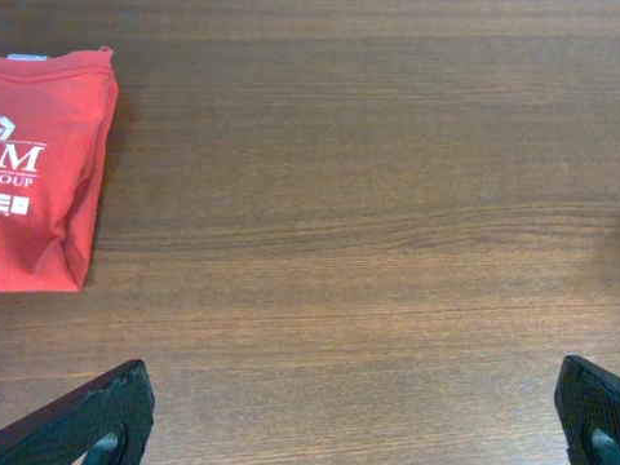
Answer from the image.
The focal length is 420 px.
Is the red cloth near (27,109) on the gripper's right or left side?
left

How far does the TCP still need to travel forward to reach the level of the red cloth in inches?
12.5

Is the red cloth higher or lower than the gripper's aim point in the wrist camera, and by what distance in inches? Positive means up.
+0.3

